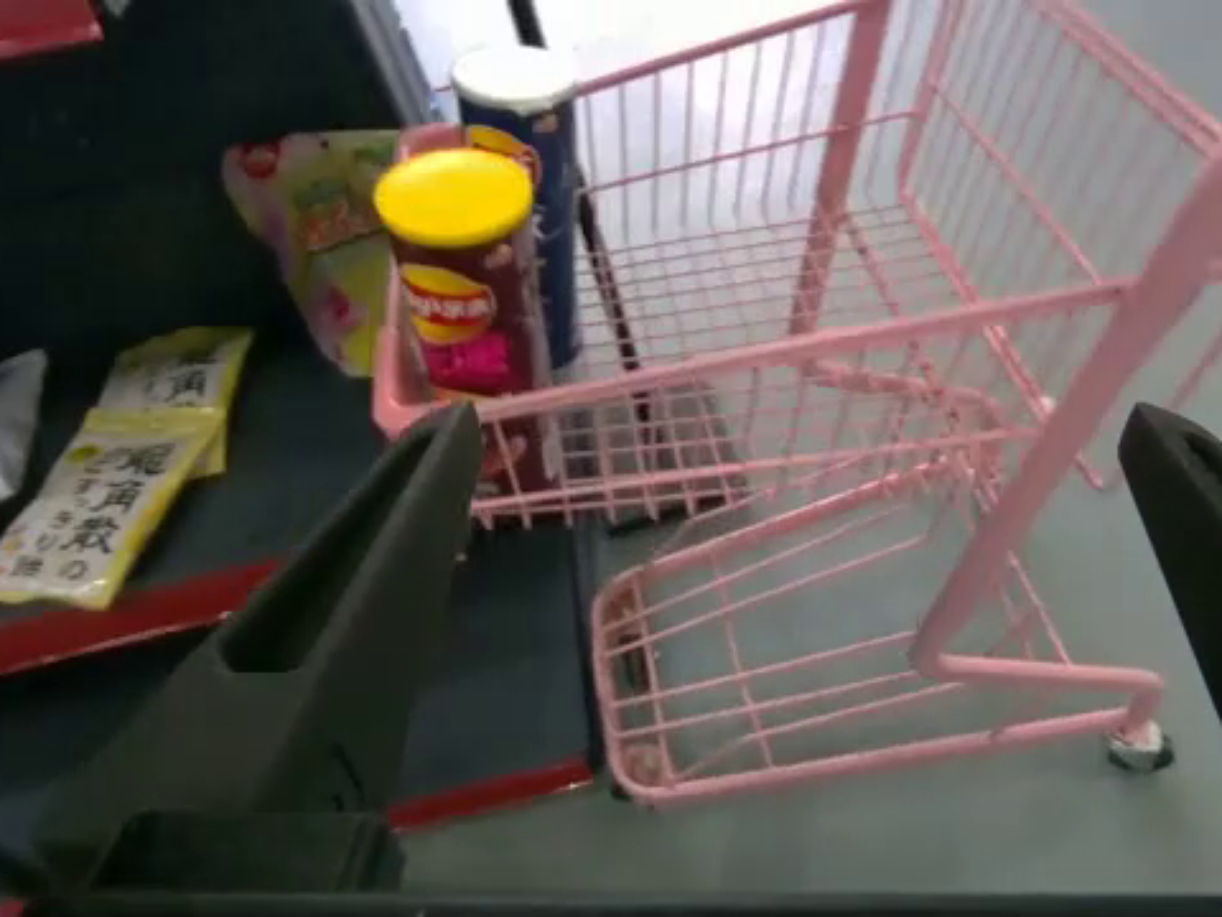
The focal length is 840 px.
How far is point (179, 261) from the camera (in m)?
0.751
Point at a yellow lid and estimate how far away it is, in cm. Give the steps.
Pixel: (449, 194)
Edge pixels: (375, 197), (533, 197)
Size in pixels = 533 - 375 = 158 px
Real size ~ 6.8 cm
Distance = focal length * real size / size in pixels = 840 * 6.8 / 158 = 36.2 cm
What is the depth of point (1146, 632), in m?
1.148
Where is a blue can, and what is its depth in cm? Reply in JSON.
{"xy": [512, 77], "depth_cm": 45.4}
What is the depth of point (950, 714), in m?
1.050
